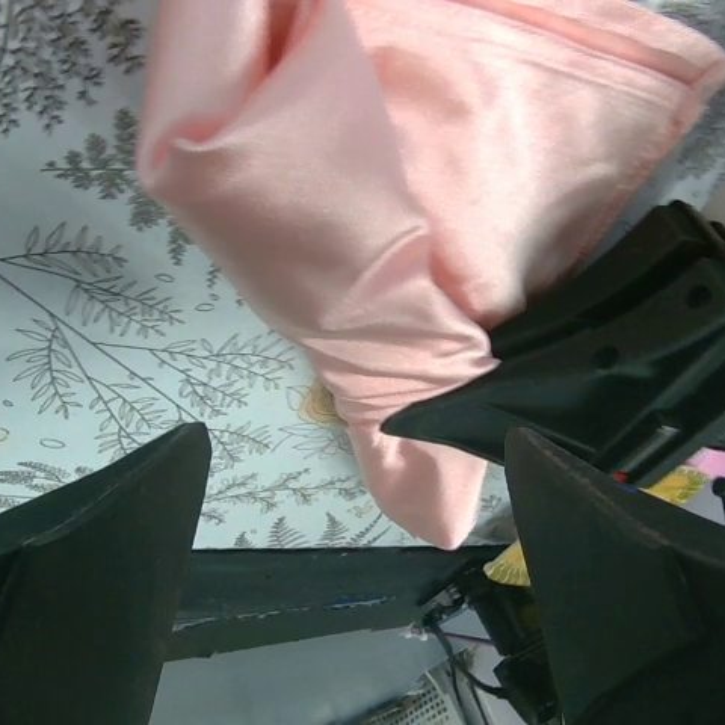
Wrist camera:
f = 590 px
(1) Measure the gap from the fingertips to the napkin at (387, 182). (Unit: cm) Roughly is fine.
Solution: 6
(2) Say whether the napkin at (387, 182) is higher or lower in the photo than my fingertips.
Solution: higher
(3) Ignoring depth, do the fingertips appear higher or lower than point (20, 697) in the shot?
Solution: higher
